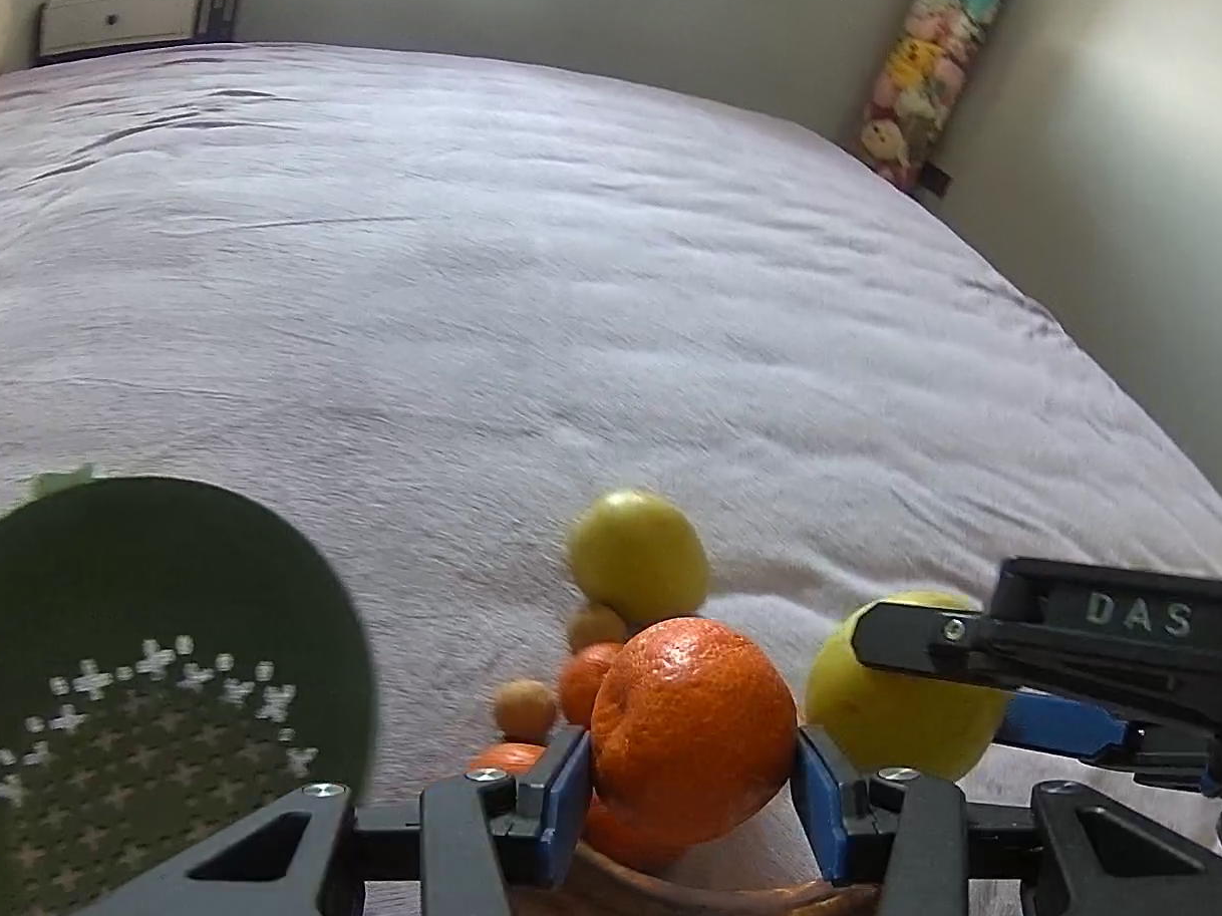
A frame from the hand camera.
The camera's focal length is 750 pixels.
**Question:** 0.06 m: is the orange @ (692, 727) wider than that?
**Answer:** Nope

